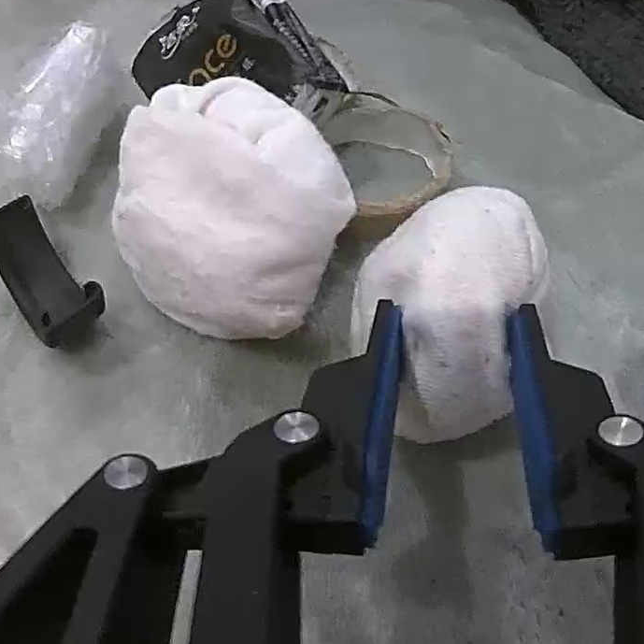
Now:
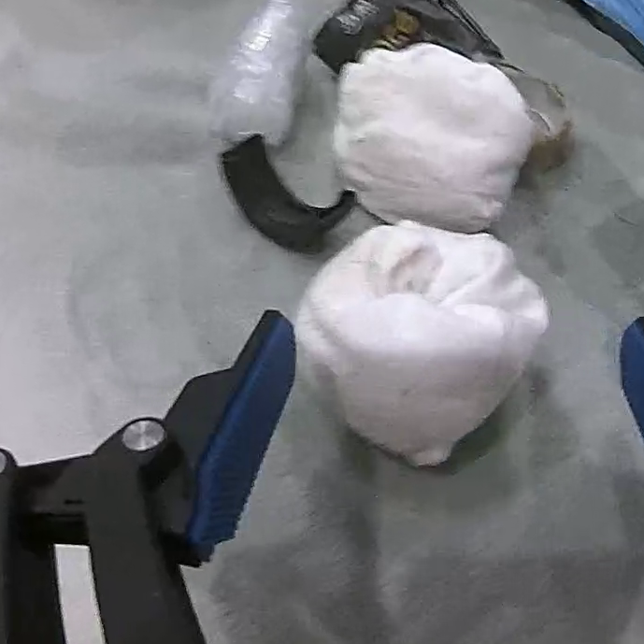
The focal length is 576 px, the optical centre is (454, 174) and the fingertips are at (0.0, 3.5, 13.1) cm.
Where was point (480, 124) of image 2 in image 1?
[253, 206]
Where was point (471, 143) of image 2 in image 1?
[242, 231]
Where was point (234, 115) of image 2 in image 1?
[6, 170]
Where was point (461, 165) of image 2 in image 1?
[225, 263]
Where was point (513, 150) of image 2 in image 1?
[297, 244]
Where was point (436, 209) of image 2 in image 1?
[210, 313]
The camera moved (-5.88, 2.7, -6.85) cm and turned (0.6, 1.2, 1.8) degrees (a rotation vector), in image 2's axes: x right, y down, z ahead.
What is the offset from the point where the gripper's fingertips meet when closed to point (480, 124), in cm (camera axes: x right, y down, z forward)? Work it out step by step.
Same point in image 1: (253, 206)
Lens distortion: small
Corrected for the turn = (253, 206) rotated by (-0.6, -1.2, -1.8) degrees = (240, 219)
Shift in x = 240 - 480 = -240 px
Pixels from centre = 240 - 454 = -214 px
Depth = (focal length * move right - pixels from centre * move ahead) / shift = (576 * (-5.88) - (-214) * (-6.85)) / (-240) = (-3386.88 - 1465.9) / (-240) = -4852.78 / (-240) = 20.2 cm
Right of the camera = (x - centre x) * depth / focal length = (480 - 454) * 20.2 / 576 = 0.9 cm
Down from the camera = (y - centre y) * depth / focal length = (124 - 174) * 20.2 / 576 = -1.8 cm
Offset = (right, down, depth) - fingertips = (0.9, -1.8, 20.2) - (0.0, 3.5, 13.1) = (0.9, -5.3, 7.1) cm
Is that point where the fingertips would close? no
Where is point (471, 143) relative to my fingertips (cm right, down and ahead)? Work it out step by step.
Same point in image 1: (242, 231)
Lens distortion: small
Corrected for the turn = (242, 231) rotated by (-0.6, -1.2, -1.8) degrees = (230, 244)
Shift in x = 230 - 471 = -241 px
Pixels from centre = 230 - 454 = -224 px
Depth = (focal length * move right - pixels from centre * move ahead) / shift = (576 * (-5.88) - (-224) * (-6.85)) / (-241) = (-3386.88 - 1534.4) / (-241) = -4921.28 / (-241) = 20.4 cm
Right of the camera = (x - centre x) * depth / focal length = (471 - 454) * 20.4 / 576 = 0.6 cm
Down from the camera = (y - centre y) * depth / focal length = (143 - 174) * 20.4 / 576 = -1.1 cm
Offset = (right, down, depth) - fingertips = (0.6, -1.1, 20.4) - (0.0, 3.5, 13.1) = (0.6, -4.6, 7.3) cm
Is that point where the fingertips would close? no
